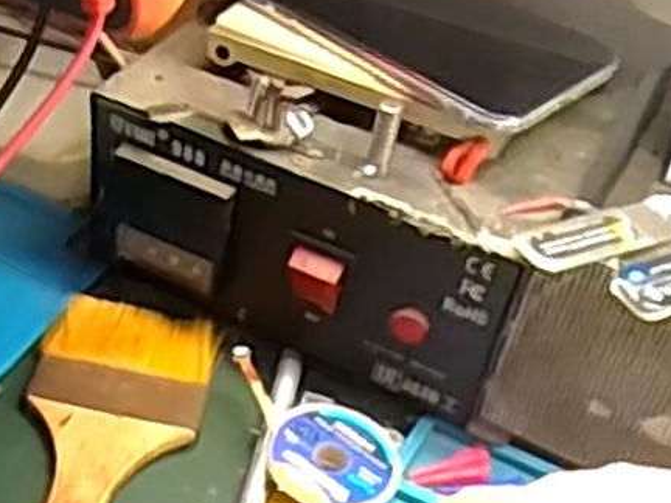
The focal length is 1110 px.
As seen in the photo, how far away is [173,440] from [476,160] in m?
0.138

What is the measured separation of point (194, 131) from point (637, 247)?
5.79 inches

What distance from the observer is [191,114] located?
15.00 inches

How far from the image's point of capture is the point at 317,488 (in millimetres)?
362

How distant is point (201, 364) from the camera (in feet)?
1.329

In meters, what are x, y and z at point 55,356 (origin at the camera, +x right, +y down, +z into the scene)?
(-0.103, 0.039, 0.397)

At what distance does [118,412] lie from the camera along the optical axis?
381 mm

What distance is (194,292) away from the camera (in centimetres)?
40.5

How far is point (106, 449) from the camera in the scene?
1.208 ft

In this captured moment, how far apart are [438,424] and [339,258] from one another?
72 millimetres

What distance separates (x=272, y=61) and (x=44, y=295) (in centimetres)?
12.7

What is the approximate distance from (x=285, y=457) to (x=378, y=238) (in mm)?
79

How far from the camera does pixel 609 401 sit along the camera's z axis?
0.375 meters

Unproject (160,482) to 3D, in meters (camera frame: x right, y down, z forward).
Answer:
(-0.058, 0.077, 0.364)

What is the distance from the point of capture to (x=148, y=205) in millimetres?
396

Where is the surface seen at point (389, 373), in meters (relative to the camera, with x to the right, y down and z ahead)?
(0.018, 0.043, 0.396)

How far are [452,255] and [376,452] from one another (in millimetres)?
73

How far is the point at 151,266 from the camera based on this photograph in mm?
410
